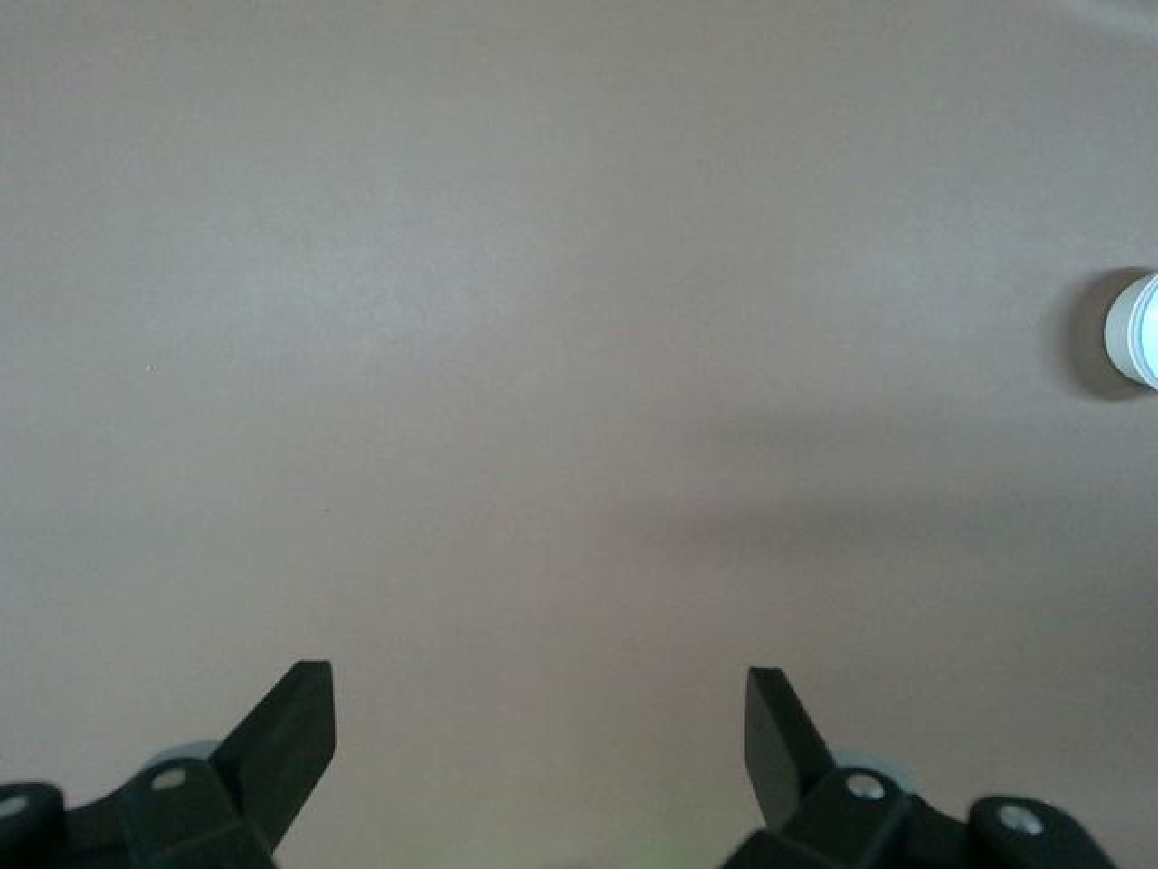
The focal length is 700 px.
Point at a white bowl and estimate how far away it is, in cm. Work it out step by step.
Location: (1131, 321)
Edges: (1130, 286), (1130, 377)
Size in pixels = 377 − 286 = 91 px
True size ≈ 7.8 cm
Distance from the camera = focal length × true size / size in pixels = 700 × 7.8 / 91 = 60.0 cm
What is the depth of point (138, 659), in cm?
66.4
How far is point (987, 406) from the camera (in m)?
0.63
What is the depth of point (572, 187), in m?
0.61
